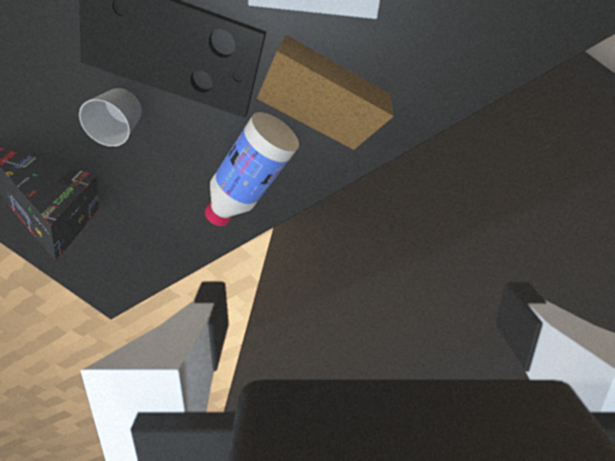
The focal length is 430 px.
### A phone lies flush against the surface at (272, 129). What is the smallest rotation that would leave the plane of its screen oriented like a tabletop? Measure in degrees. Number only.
90

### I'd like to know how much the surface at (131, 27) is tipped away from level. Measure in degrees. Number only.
0

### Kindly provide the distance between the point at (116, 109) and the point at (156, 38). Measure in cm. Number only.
10

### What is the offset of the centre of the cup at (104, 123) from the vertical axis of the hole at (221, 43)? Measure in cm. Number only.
14

